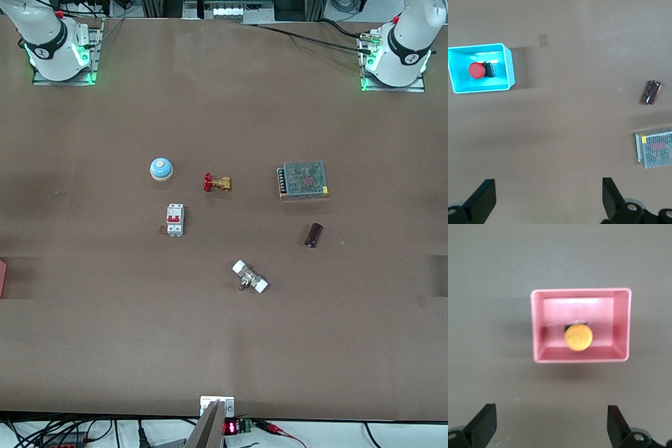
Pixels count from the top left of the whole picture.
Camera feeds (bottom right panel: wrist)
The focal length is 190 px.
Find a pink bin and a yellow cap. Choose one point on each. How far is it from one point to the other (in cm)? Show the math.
Pink bin: at (538, 325), depth: about 30.1 cm
Yellow cap: at (578, 337), depth: about 27.5 cm
Offset in the image plane: about 6.5 cm
Depth offset = 30.1 - 27.5 = 2.6 cm
Distance = sqrt(offset in the image plane^2 + depth offset^2) = sqrt(6.5^2 + 2.6^2) = 7.0 cm
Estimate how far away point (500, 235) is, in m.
0.323
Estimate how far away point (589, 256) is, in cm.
32.9
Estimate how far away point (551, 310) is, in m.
0.346
